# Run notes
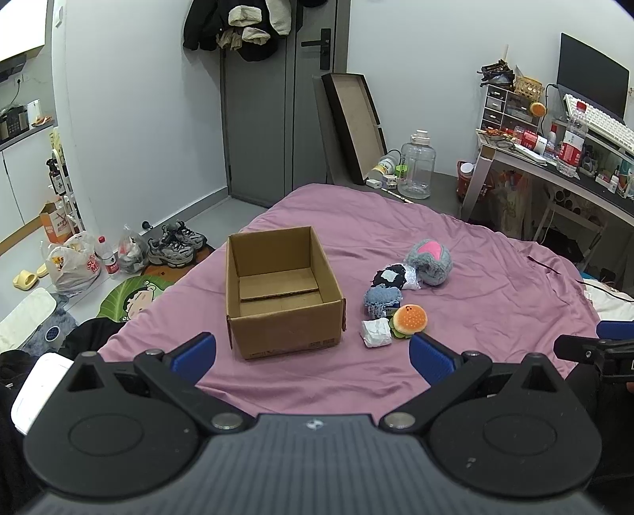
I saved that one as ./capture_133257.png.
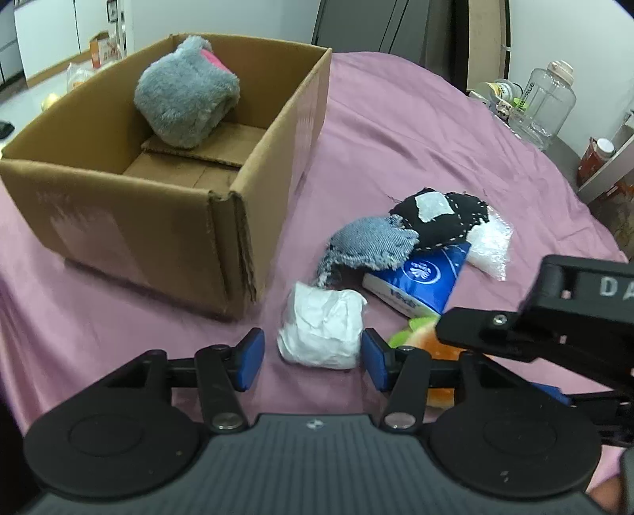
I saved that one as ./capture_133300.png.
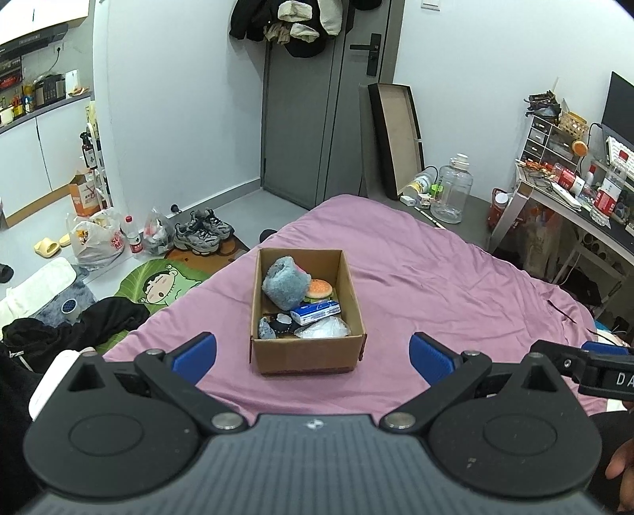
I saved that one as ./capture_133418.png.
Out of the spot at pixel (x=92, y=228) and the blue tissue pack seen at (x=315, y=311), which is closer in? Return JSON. {"answer": "blue tissue pack seen at (x=315, y=311)"}
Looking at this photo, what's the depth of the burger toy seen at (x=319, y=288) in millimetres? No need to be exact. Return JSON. {"answer_mm": 517}
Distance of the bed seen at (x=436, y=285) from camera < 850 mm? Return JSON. {"answer": true}
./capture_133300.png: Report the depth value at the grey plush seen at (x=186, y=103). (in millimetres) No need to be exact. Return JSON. {"answer_mm": 166}
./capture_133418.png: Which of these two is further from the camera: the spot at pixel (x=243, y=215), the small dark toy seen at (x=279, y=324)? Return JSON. {"answer": "spot at pixel (x=243, y=215)"}
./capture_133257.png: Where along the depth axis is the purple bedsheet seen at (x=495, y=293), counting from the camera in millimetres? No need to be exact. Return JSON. {"answer_mm": 496}
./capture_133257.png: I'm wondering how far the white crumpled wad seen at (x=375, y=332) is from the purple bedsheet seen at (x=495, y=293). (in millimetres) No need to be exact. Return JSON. {"answer_mm": 282}
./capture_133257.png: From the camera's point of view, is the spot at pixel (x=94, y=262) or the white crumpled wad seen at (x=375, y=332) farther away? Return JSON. {"answer": "spot at pixel (x=94, y=262)"}
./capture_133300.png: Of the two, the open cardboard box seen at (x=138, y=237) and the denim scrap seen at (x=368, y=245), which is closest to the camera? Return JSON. {"answer": "open cardboard box"}
